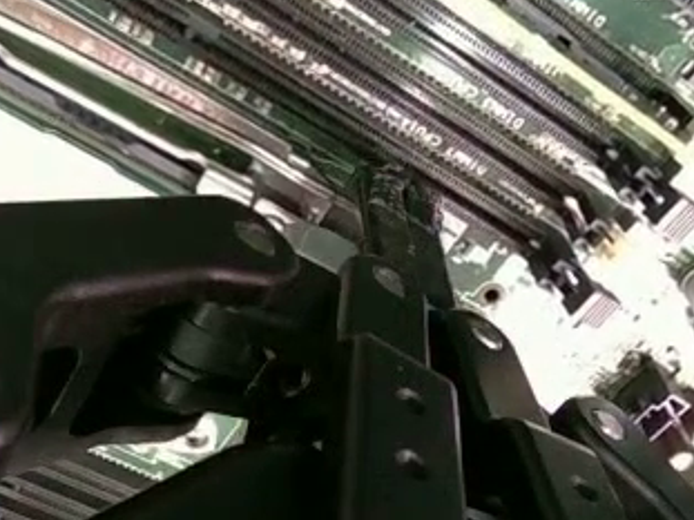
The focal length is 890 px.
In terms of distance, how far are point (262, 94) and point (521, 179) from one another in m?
0.047

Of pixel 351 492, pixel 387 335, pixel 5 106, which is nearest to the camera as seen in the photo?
pixel 351 492

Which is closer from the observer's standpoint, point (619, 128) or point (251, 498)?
point (251, 498)

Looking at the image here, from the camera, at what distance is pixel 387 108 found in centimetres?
15.1

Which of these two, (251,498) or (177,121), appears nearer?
(251,498)

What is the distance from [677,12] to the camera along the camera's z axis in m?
0.148

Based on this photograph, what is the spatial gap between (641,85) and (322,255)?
2.33 inches

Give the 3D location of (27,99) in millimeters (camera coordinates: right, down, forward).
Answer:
(-51, -26, 144)

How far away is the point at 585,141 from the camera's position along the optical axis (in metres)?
0.153

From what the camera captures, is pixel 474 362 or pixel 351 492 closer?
pixel 351 492

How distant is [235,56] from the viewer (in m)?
0.145

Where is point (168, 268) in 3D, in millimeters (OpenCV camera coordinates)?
(-21, 1, 103)

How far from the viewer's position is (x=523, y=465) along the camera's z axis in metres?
0.099

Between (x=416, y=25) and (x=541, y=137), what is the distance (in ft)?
0.094

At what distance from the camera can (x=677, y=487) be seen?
0.387 feet

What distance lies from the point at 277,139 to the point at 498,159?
3.8 cm

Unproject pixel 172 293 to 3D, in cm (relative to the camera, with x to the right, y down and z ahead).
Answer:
(-2.0, 0.4, 10.3)

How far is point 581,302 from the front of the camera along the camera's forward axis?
152 millimetres

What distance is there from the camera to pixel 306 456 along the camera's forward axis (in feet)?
0.300

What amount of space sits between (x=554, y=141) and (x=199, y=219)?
67mm

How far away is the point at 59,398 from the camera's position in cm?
9.6

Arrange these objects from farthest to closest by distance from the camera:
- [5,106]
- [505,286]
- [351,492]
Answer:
[505,286] → [5,106] → [351,492]
